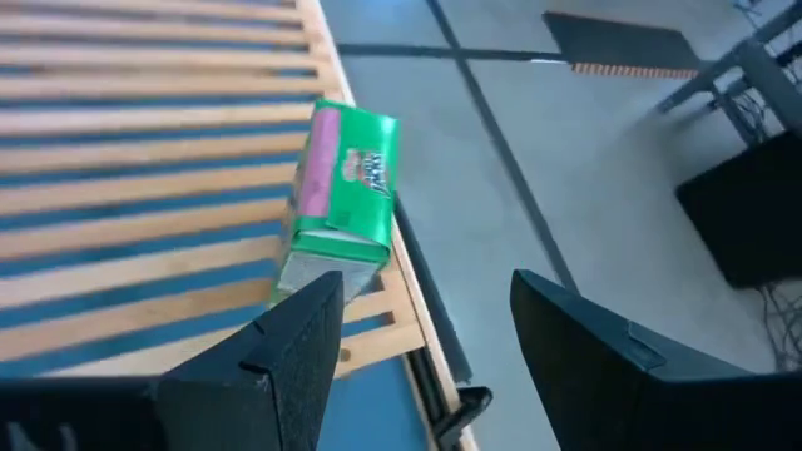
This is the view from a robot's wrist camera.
hmm, the green cereal box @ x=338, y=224... left of my hand or right? -> left
How far in front of the end effector tip, along its axis, is the green cereal box? -> 5.3 centimeters
